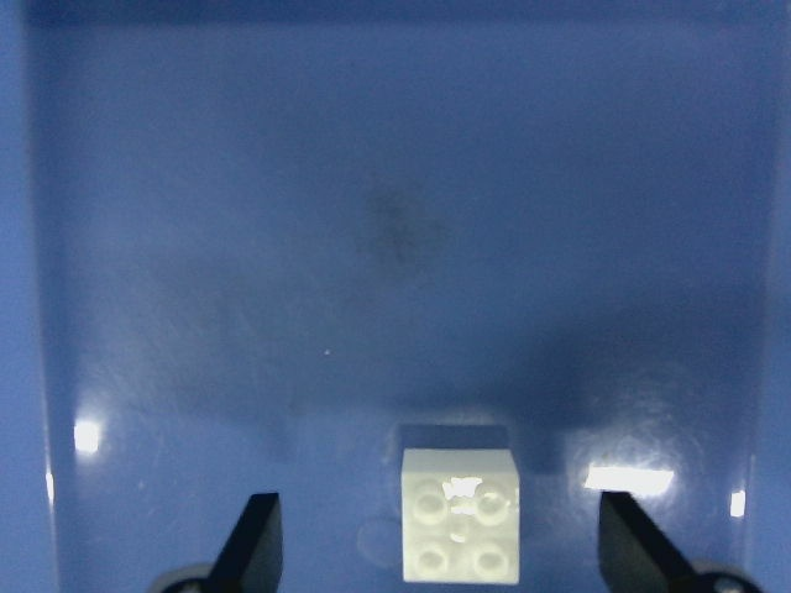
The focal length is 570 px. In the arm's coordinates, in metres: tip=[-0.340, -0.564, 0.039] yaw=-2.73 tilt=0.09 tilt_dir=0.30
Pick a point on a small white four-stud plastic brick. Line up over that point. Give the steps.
Small white four-stud plastic brick: at (460, 493)
Where the gripper would land: (443, 483)
Error right in the picture: about 0.004 m
Error up in the picture: about -0.003 m
Picture right, in the arm's axes = (cos(yaw), sin(yaw)) = (cos(-2.73), sin(-2.73)) = (-0.916, -0.400)
Picture up, in the arm's axes = (-sin(yaw), cos(yaw)) = (0.400, -0.916)
Move = error right * picture right + error up * picture up = 0.004 * (-0.916, -0.400) + (-0.003) * (0.400, -0.916) = (-0.005, 0.001) m
Target = tip + move = (-0.340, -0.564) + (-0.005, 0.001) = (-0.345, -0.563) m
Length of the move = sqrt((-0.005)^2 + 0.001^2) = 0.005 m
Lined up already (within 0.02 m)? 0.005 < 0.02, so yes
